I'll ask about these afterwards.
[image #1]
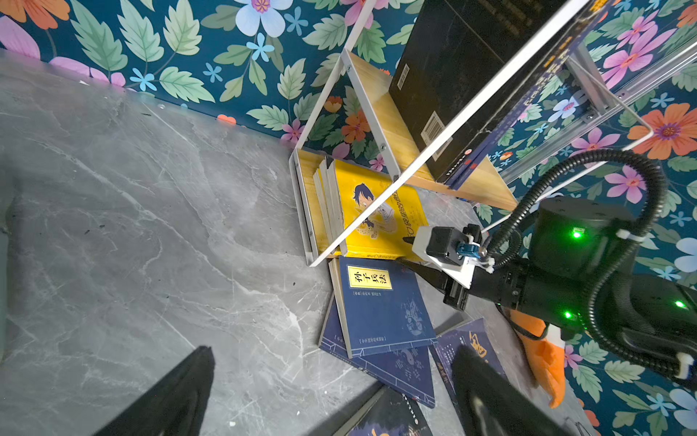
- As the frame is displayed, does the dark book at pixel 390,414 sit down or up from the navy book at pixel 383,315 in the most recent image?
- down
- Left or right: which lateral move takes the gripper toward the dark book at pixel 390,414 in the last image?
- right
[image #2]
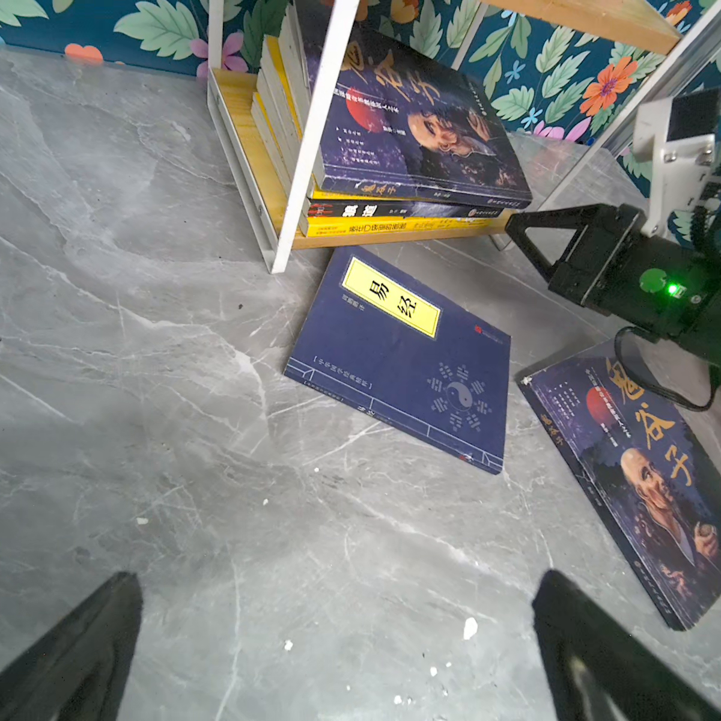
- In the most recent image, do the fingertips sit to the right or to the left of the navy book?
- left
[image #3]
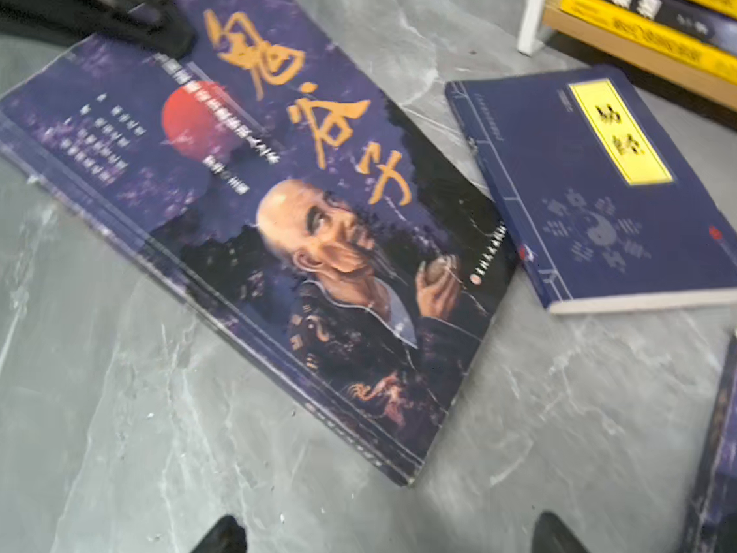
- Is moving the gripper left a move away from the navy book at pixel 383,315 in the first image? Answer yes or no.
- yes
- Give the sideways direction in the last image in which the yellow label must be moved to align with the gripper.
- left
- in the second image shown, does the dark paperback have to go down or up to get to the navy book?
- up
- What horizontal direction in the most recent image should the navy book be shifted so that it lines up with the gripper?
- left
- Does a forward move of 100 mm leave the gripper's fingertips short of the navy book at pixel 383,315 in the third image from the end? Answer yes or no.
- yes
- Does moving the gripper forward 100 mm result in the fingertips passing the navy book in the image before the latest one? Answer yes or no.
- no
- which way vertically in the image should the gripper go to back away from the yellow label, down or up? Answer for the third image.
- down
